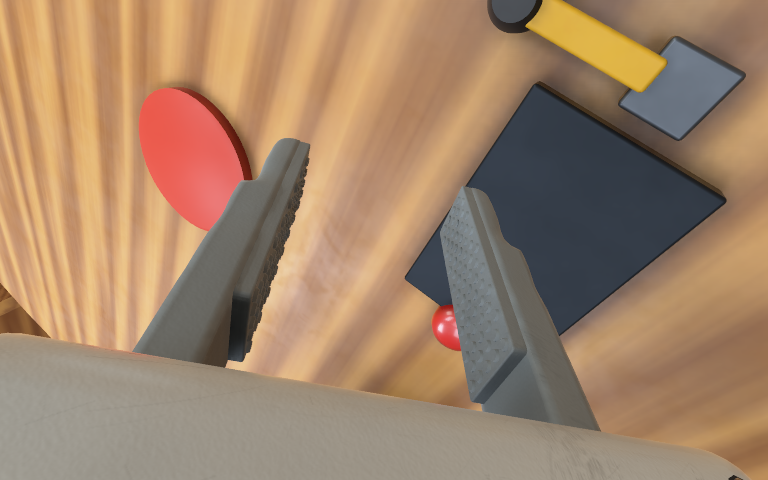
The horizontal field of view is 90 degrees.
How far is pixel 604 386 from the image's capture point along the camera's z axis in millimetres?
249

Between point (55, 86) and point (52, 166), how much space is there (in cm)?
12.8

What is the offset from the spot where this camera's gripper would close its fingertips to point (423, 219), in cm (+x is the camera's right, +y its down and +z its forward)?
(2.8, 0.9, 11.4)

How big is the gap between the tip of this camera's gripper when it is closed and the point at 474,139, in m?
0.10

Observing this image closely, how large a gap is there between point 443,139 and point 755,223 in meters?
0.15

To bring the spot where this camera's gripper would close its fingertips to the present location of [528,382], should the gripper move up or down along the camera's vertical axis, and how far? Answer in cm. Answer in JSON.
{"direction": "down", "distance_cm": 5.2}

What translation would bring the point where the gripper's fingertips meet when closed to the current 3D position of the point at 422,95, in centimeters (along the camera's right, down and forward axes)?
(2.4, -6.1, 7.8)

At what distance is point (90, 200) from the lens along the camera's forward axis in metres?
0.47

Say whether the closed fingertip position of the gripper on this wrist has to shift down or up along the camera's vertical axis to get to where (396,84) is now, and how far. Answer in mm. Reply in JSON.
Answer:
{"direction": "up", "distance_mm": 69}

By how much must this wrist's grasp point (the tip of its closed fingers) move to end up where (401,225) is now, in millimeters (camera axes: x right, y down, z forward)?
(14, 13, 125)

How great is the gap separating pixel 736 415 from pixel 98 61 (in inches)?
21.38

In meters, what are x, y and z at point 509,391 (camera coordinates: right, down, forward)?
(0.027, 0.033, 0.084)

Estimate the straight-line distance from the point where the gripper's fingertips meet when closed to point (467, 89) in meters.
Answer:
0.10

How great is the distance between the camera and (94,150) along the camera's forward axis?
0.41m

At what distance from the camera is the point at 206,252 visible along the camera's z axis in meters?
0.07

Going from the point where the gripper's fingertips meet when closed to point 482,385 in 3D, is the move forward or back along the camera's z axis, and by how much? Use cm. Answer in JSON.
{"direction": "back", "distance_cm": 5.6}

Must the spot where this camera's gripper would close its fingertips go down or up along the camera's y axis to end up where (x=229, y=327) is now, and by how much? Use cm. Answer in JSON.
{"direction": "down", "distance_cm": 4.0}

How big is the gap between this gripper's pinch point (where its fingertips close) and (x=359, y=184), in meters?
0.13

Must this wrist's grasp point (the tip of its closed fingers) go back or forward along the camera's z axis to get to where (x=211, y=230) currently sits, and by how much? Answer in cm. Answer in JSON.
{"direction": "back", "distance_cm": 6.4}

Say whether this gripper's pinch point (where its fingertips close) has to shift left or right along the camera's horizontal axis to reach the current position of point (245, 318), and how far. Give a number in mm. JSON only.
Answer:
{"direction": "left", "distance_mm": 26}
